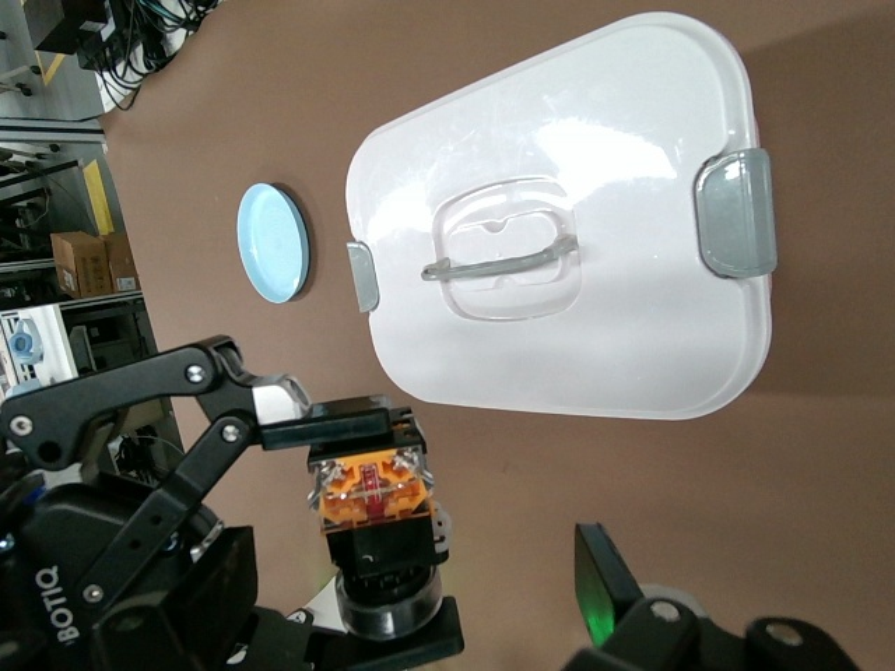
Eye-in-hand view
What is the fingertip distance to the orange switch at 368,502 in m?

0.02

